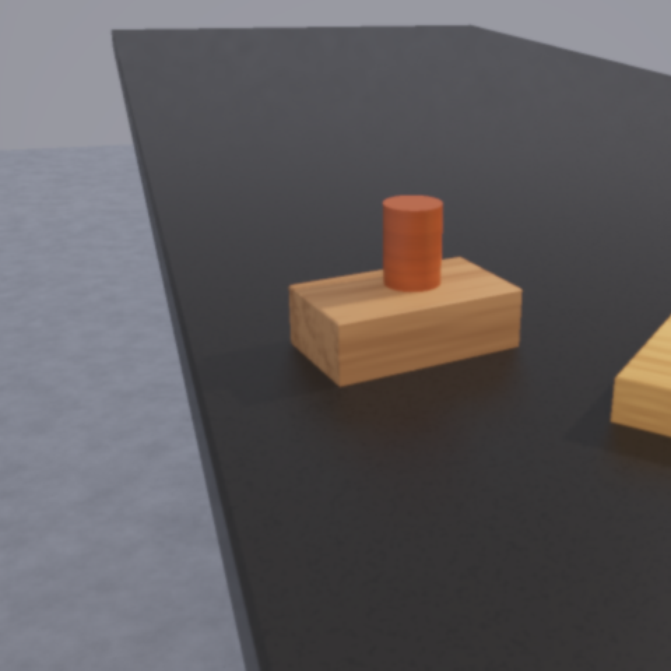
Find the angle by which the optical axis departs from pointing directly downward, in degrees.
67
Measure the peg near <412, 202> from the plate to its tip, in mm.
29
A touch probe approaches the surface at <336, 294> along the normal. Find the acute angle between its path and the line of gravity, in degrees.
0
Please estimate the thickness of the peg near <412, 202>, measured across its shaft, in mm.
20
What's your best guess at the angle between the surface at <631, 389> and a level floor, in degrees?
89
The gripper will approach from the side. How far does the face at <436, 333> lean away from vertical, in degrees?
0
